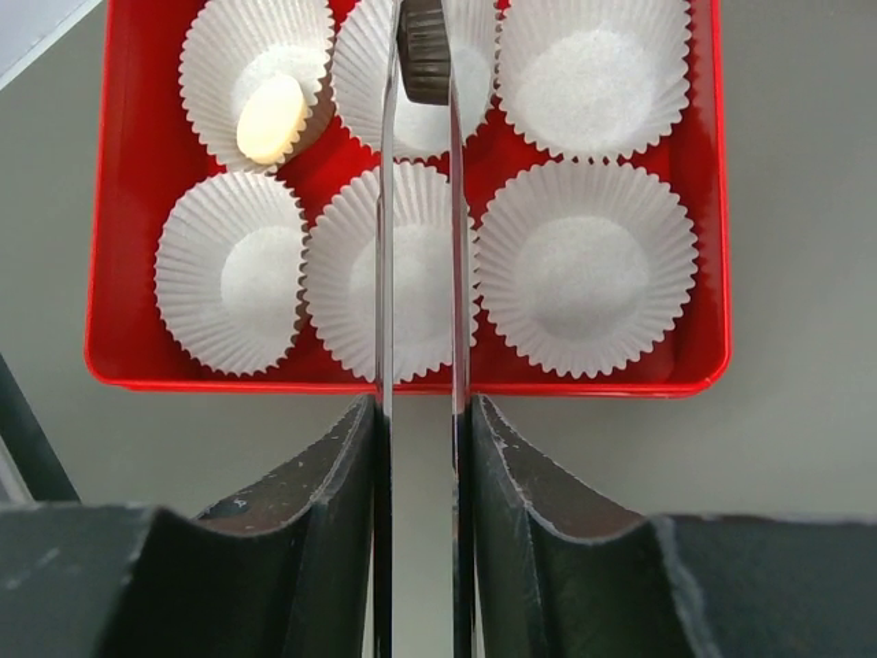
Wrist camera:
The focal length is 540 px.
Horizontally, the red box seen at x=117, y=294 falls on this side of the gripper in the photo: left
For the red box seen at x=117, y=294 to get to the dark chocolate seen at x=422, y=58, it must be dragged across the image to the right.
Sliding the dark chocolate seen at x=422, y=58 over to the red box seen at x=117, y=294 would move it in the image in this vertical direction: down.
